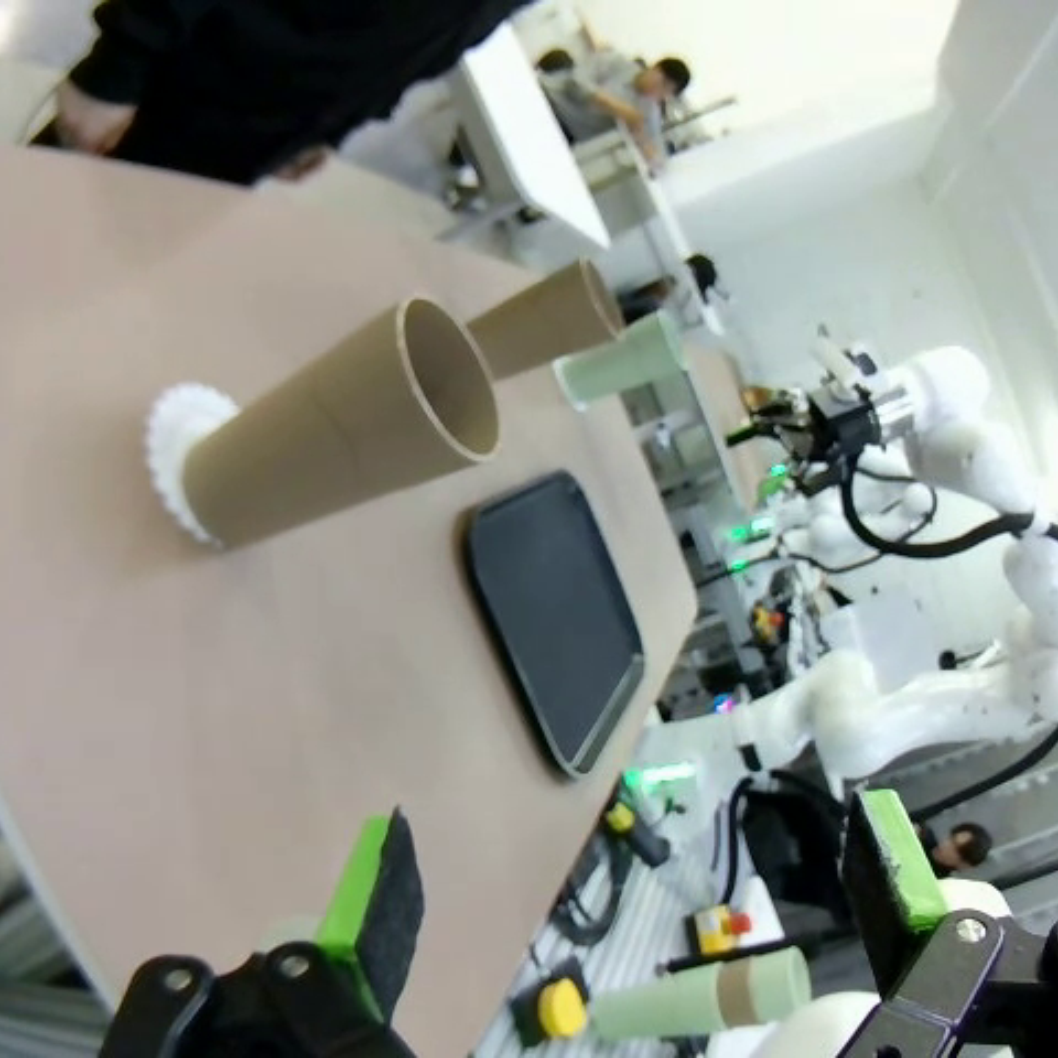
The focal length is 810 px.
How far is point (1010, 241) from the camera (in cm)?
399.4
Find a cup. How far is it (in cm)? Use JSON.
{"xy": [389, 413], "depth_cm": 33.9}
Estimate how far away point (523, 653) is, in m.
0.69
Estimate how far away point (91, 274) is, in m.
0.37
